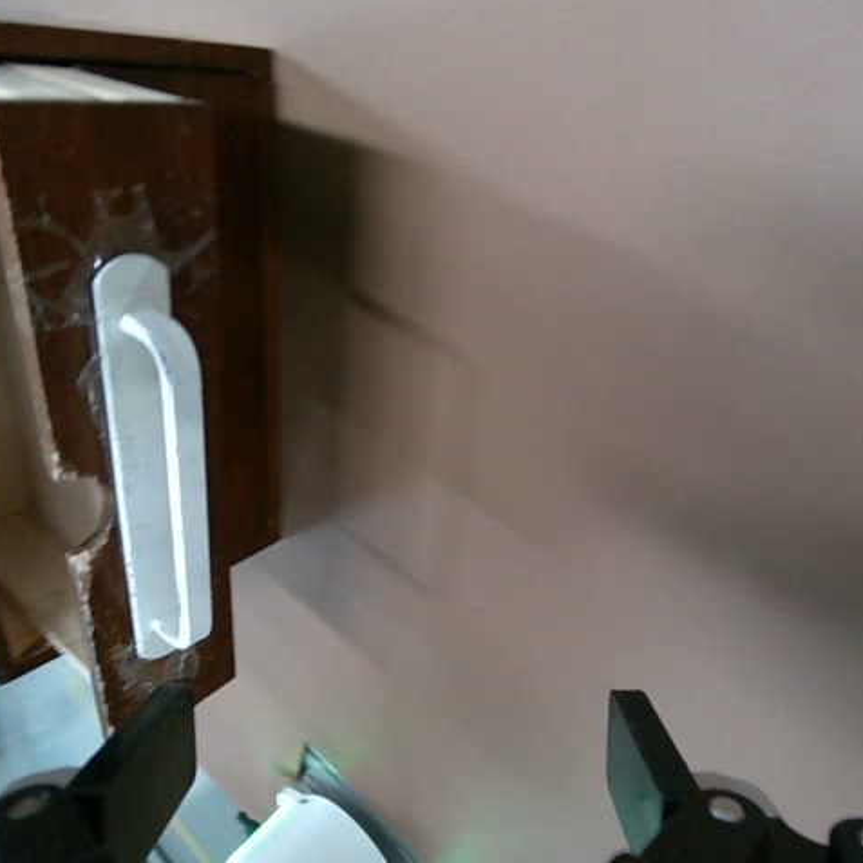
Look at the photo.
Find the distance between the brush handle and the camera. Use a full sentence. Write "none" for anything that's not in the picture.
none
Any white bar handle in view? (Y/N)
Y.
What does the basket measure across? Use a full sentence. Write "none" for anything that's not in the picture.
none
